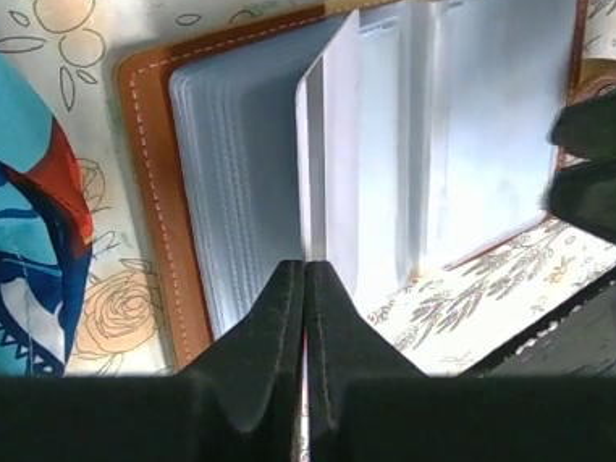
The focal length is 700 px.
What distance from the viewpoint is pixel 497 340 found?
304 mm

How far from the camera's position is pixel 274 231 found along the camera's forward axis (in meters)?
0.191

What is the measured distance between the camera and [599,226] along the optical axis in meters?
0.181

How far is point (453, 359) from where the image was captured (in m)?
0.292

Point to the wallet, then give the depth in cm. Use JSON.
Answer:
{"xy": [236, 172], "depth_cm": 17.7}

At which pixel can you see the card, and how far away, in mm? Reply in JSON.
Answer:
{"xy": [306, 147], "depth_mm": 154}

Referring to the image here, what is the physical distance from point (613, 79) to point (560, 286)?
10.6cm

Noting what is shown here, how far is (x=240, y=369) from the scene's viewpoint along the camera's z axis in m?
0.087

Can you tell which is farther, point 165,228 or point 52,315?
point 165,228

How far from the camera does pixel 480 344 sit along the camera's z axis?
0.982ft

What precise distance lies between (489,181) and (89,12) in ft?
0.467

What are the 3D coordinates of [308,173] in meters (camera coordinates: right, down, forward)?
(0.000, -0.013, 0.158)

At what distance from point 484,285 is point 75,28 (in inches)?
7.47

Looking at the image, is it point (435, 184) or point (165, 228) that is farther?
point (435, 184)

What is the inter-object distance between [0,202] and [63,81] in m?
0.035

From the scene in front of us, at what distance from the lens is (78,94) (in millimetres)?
154

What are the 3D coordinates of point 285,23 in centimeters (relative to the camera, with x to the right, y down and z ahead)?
(-0.6, -5.2, 17.2)

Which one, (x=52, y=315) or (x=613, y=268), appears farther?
(x=613, y=268)

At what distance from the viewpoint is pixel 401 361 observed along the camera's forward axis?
0.293ft
